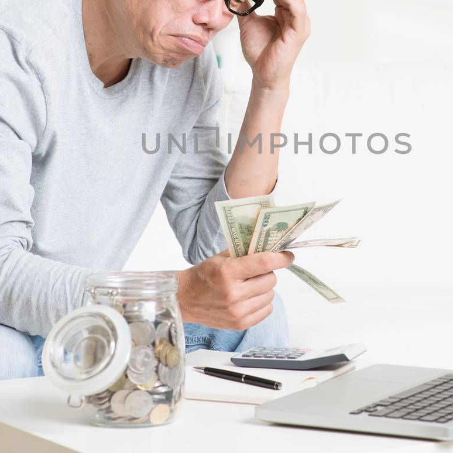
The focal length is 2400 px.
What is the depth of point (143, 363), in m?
2.65
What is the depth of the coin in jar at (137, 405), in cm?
266.6
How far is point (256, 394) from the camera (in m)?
2.89
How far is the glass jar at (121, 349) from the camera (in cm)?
265.6
